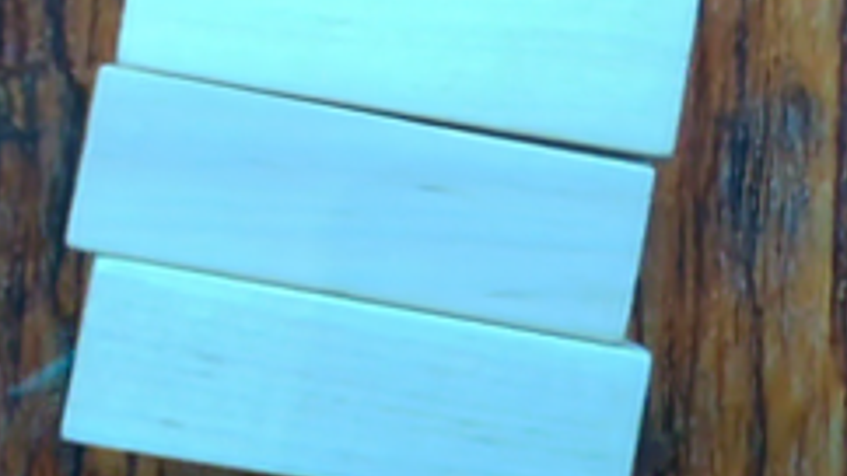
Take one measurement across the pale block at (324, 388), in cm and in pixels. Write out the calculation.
Actual span ≈ 7.5 cm
Edge pixels: (79, 348), (635, 440)
Span in the image = √((635 - 79)² + (440 - 348)²) = 564 px
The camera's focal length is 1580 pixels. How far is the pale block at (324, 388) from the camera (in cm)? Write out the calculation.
Depth = focal length × actual span / span in the image = 1580 × 7.5 / 564 = 21.0 cm
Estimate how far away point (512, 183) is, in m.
0.213
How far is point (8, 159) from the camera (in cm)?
29.3
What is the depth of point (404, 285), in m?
0.212
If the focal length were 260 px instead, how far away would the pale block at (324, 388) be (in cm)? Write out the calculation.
Depth = focal length × actual span / span in the image = 260 × 7.5 / 564 = 3.5 cm
